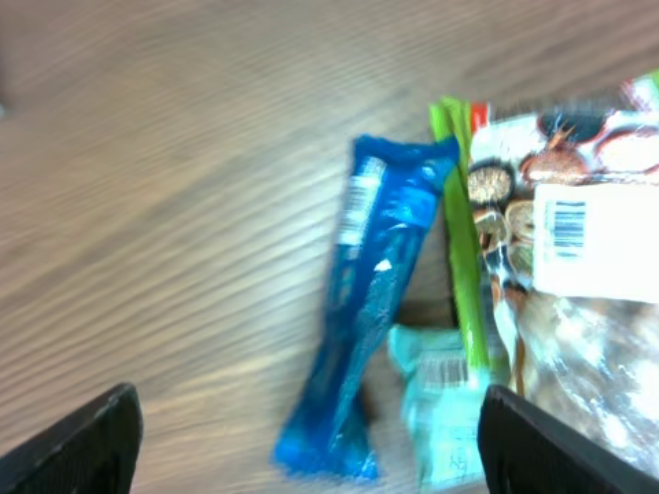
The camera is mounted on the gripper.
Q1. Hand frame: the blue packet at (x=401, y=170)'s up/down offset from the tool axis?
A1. 0.4 inches up.

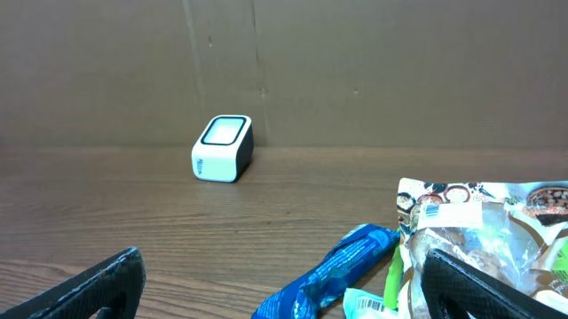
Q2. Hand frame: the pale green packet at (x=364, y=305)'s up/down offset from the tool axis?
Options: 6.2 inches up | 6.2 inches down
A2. 6.2 inches down

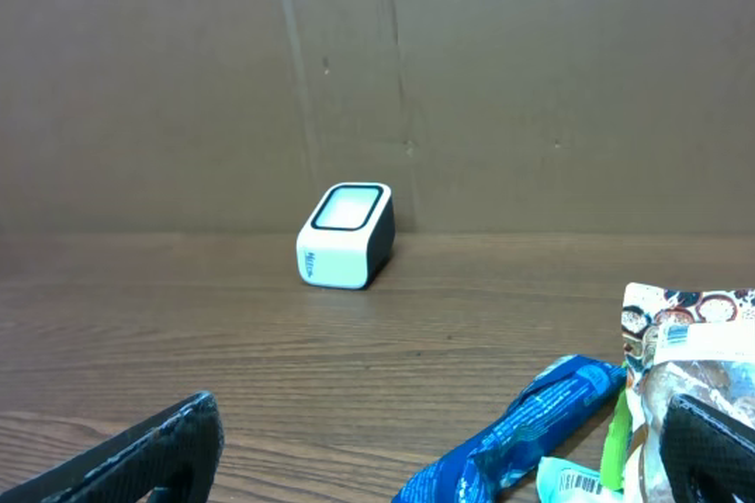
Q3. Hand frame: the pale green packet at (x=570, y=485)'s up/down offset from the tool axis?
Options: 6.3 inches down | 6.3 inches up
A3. 6.3 inches down

